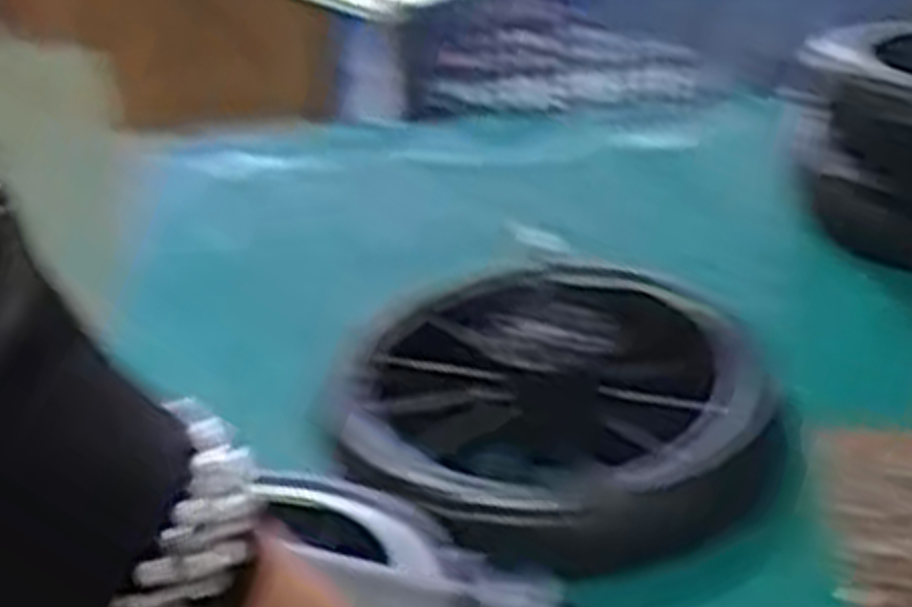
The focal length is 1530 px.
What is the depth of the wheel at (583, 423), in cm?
76.3
